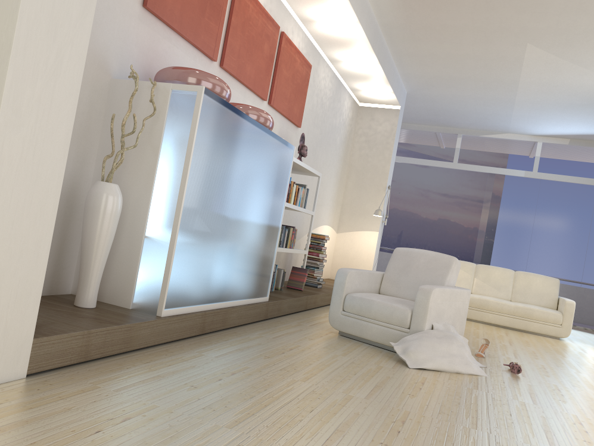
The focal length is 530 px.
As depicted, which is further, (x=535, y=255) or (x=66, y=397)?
(x=535, y=255)

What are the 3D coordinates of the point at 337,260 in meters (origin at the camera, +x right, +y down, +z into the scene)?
(0.69, 0.65, 9.02)

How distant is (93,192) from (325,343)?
206 centimetres

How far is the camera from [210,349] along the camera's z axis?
322 centimetres

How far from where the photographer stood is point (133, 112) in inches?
130

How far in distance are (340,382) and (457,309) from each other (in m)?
1.87

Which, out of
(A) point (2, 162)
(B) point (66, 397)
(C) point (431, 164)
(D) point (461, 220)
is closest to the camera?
(A) point (2, 162)

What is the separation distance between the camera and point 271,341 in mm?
3797

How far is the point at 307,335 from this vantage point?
4.26m

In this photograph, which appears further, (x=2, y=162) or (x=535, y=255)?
(x=535, y=255)

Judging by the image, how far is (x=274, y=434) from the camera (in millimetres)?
2053

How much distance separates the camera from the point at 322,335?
14.4ft

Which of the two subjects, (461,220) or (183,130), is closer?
(183,130)

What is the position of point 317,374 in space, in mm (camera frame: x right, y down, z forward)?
(118, 885, 3080)

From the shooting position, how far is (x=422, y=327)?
4.06 metres

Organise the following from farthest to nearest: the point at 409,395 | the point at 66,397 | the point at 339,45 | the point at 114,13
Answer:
the point at 339,45
the point at 114,13
the point at 409,395
the point at 66,397

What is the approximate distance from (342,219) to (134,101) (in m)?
6.07

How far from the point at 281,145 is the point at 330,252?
4.69 meters

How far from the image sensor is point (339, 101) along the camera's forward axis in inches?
316

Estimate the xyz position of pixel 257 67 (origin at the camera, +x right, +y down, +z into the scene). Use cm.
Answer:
(-39, -153, 520)

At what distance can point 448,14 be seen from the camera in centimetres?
607

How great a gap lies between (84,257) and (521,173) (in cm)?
957

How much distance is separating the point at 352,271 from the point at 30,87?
3158 millimetres
